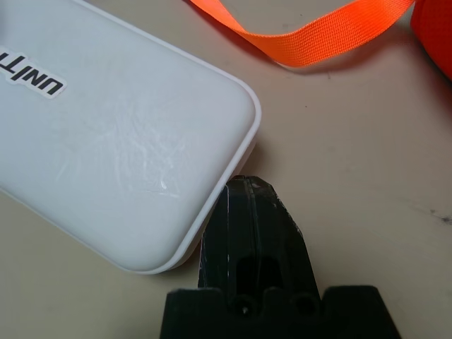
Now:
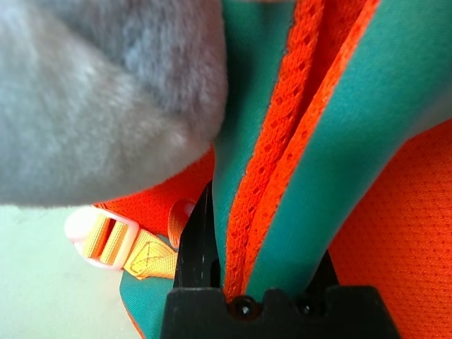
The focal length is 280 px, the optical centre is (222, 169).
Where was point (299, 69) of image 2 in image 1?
out of view
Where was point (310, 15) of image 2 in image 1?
out of view
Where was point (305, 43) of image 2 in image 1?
out of view
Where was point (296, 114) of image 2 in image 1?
out of view
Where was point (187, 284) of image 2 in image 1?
on the gripper
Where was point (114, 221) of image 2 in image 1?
out of view
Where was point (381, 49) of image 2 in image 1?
out of view
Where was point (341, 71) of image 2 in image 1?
out of view
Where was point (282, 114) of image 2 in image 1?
out of view
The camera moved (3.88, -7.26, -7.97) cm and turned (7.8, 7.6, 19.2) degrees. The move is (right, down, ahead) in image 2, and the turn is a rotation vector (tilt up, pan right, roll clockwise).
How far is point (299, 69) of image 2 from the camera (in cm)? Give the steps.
In image 1: out of view, so can't triangulate
Depth by eye ≈ 5.9 cm
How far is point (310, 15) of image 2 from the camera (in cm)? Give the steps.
In image 1: out of view, so can't triangulate
Depth by eye ≈ 5.5 cm
